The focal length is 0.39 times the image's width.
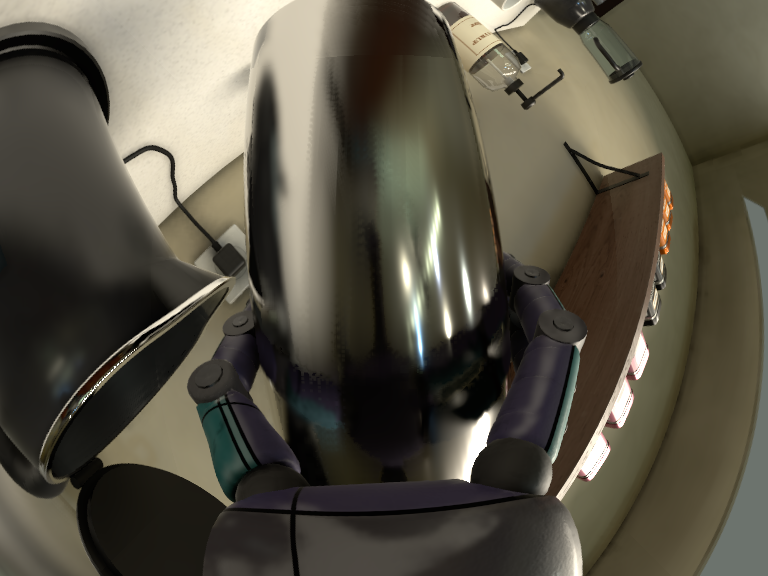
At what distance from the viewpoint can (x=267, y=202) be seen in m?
0.055

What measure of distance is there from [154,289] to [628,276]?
624 mm

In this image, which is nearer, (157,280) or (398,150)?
(398,150)

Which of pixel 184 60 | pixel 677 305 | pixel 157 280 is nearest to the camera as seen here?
pixel 157 280

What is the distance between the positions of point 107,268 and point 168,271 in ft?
0.089

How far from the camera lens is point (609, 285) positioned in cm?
44.5

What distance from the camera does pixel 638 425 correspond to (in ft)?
2.454

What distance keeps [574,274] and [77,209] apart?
0.728m

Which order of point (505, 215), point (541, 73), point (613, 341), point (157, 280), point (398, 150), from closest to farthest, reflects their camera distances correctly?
point (398, 150), point (157, 280), point (613, 341), point (505, 215), point (541, 73)

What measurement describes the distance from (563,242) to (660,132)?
80.99 inches

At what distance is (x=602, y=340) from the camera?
1.240 feet

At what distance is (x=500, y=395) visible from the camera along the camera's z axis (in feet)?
0.222

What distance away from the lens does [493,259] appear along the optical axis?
0.205 ft

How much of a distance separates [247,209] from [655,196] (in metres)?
0.806

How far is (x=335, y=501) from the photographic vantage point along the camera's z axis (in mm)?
30

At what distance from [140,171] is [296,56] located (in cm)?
32.6

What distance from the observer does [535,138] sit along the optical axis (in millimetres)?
641

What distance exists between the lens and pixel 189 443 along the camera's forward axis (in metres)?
0.336

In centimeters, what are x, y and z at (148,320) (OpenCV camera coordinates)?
(-7.8, 1.1, 7.7)

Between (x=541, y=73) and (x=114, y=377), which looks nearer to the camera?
(x=114, y=377)

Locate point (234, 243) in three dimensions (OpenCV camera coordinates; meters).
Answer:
(-0.214, -0.064, 0.384)

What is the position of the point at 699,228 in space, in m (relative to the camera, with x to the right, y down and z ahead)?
(2.590, -0.488, 1.404)
